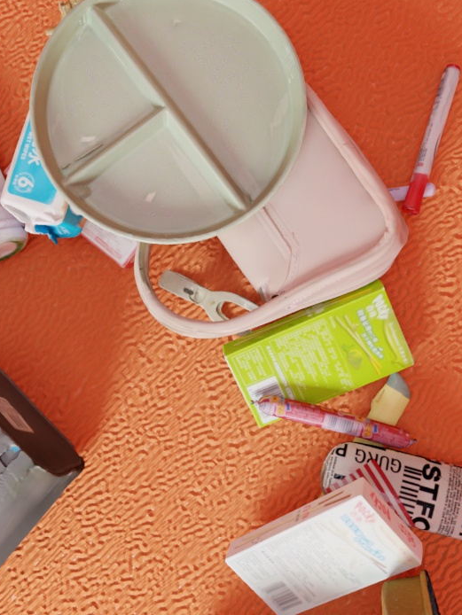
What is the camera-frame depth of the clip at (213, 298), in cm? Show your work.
Edges: (158, 277), (251, 311)
Physical size parallel to the image plane ≈ 9.4 cm
Size in pixels = √((251 − 158)² + (311 − 277)²) = 99 px
Focal length ≈ 810 px
Depth = focal length × physical size / size in pixels = 810 × 9.4 / 99 = 76.9 cm
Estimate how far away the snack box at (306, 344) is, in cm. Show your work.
Edges: (238, 386), (398, 321)
Physical size parallel to the image plane ≈ 15.8 cm
Size in pixels = √((398 − 238)² + (386 − 321)²) = 173 px
Depth = focal length × physical size / size in pixels = 810 × 15.8 / 173 = 74.0 cm
